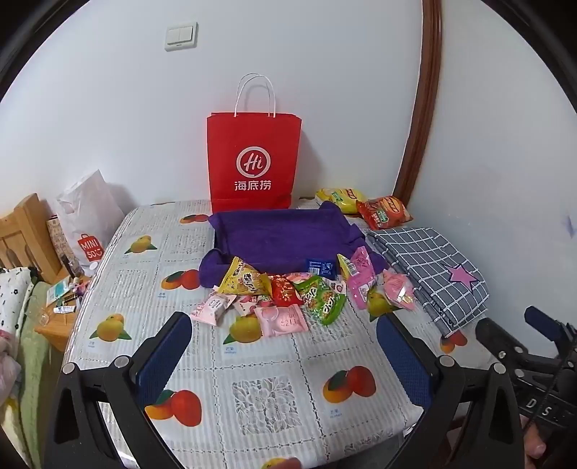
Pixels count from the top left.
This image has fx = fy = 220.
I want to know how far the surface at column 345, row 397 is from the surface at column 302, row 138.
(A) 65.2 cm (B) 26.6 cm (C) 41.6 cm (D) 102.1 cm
A

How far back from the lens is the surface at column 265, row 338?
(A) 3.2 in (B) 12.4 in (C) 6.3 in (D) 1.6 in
B

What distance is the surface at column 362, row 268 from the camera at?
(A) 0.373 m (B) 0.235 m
A

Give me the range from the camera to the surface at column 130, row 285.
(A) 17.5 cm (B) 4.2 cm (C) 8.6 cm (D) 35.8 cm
D

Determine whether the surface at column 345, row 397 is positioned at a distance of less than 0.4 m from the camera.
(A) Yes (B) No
A

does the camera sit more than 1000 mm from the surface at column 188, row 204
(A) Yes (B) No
B

